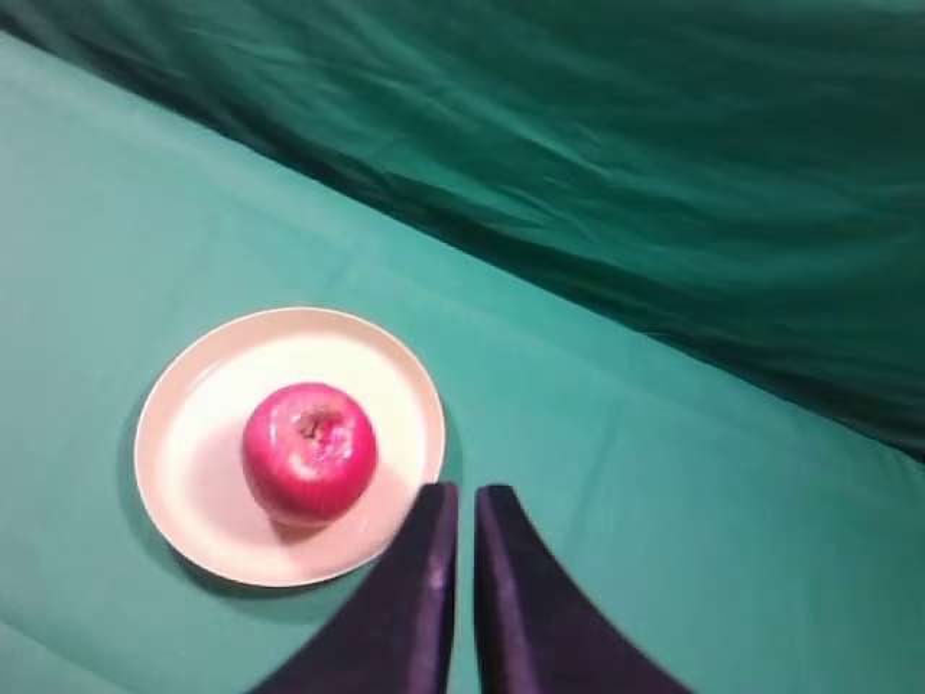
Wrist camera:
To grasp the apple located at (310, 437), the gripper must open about 73 millimeters.
